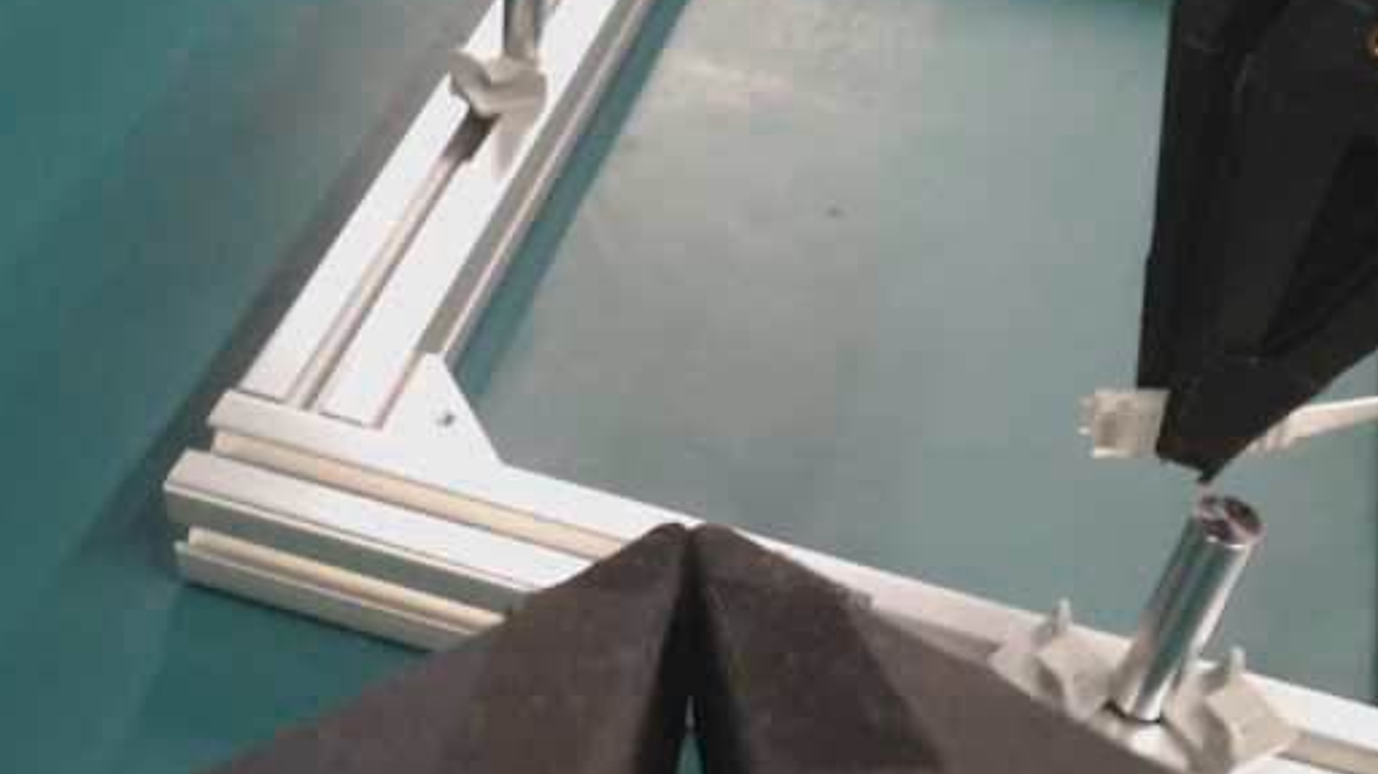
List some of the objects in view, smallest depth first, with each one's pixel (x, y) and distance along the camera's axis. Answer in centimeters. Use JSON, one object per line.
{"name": "silver metal rod", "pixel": [1220, 538], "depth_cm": 29.7}
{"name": "silver metal bracket", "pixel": [1053, 662], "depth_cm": 33.2}
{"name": "silver metal bracket", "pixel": [430, 408], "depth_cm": 37.7}
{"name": "silver metal bracket", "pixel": [497, 87], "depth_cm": 42.6}

